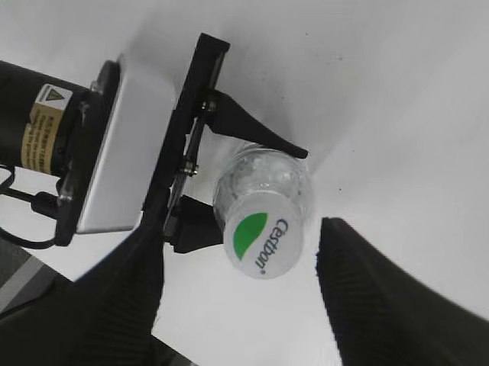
[request] Guess how far the cap at pixel (x=264, y=237) is from the lens. Say it as you would aloud.
[reply] Fourteen centimetres
